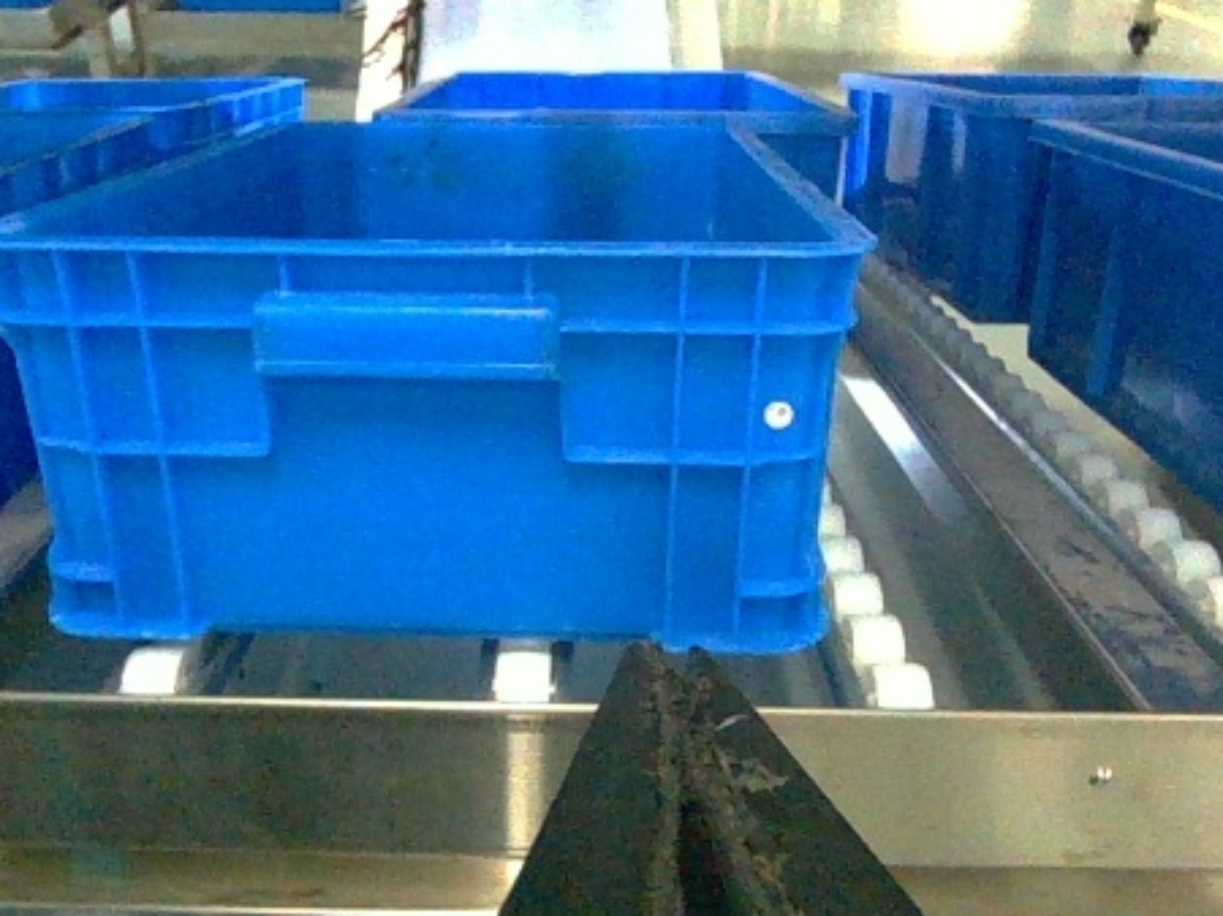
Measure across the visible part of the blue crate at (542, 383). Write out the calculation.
Actual span ≈ 29.2 cm
Edge pixels: (22, 372), (829, 390)
Span in the image = sqrt((829 - 22)^2 + (390 - 372)^2) = 807 px
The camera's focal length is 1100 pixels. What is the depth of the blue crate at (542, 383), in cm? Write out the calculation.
Distance = focal length * actual span / span in the image = 1100 * 29.2 / 807 = 39.8 cm
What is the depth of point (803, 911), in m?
0.068
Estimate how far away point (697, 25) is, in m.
1.448
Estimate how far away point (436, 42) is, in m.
1.381
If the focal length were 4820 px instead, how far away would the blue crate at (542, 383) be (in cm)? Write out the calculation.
Distance = focal length * actual span / span in the image = 4820 * 29.2 / 807 = 174.4 cm
